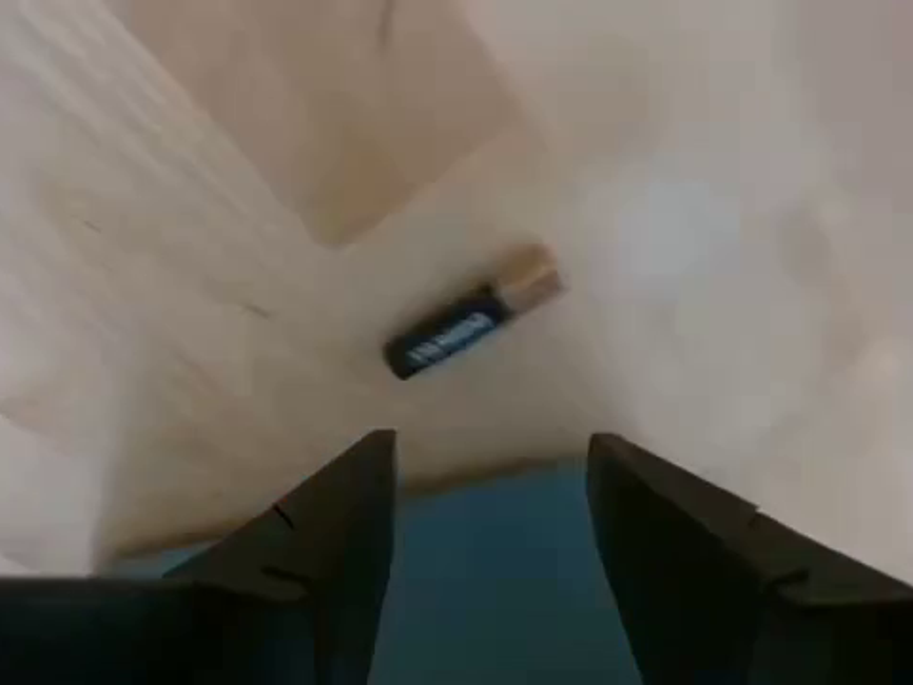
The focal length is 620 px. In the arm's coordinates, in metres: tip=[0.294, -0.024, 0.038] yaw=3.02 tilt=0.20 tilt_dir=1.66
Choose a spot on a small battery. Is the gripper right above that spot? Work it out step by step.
Small battery: at (525, 282)
Going straight down, the gripper lands at: (479, 336)
Gap right in the image ~ 0.010 m
Gap up in the image ~ 0.013 m
Image right, in the arm's axes = (cos(yaw), sin(yaw)) = (cos(3.02), sin(3.02)) = (-0.993, 0.121)
Image up, in the arm's axes = (-sin(yaw), cos(yaw)) = (-0.121, -0.993)
Move = gap right * image right + gap up * image up = 0.010 * (-0.993, 0.121) + 0.013 * (-0.121, -0.993) = (-0.012, -0.012) m
Goal = tip + move = (0.294, -0.024) + (-0.012, -0.012) = (0.282, -0.036) m
Distance to move = sqrt((-0.012)**2 + (-0.012)**2) = 0.017 m
Lined up (within 0.02 m)? 0.017 < 0.02, so yes
